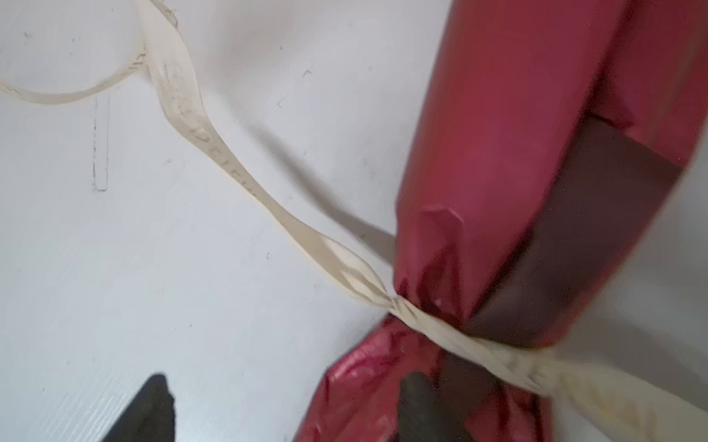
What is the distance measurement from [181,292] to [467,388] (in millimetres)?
156

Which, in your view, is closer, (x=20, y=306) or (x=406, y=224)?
(x=406, y=224)

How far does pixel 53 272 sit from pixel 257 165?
0.499 feet

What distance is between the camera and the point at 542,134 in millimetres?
179

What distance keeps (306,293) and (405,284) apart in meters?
0.063

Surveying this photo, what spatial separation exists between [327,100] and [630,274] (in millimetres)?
166

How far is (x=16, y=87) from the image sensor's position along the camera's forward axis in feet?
1.051

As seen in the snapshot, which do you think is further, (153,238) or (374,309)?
(153,238)

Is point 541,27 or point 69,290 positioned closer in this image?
point 541,27

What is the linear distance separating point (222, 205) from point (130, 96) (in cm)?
11.7

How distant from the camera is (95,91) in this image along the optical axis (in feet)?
1.001

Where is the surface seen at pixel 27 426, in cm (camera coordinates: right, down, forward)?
(-19.0, 11.1, 25.5)

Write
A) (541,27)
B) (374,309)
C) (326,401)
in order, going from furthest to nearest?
1. (374,309)
2. (326,401)
3. (541,27)

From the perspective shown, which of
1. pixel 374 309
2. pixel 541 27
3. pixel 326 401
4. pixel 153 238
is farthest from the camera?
pixel 153 238

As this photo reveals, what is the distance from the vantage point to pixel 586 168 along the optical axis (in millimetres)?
182

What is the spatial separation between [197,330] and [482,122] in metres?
0.179

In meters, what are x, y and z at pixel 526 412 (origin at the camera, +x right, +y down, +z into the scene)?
(0.064, 0.067, 0.200)

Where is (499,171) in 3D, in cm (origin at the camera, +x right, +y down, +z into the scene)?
(5.4, -1.9, 18.1)

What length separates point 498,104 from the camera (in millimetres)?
178

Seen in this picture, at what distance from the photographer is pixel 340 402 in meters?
0.201

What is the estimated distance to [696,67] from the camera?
0.598ft

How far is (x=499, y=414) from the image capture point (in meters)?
0.199

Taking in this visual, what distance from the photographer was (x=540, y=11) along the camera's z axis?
0.173 meters
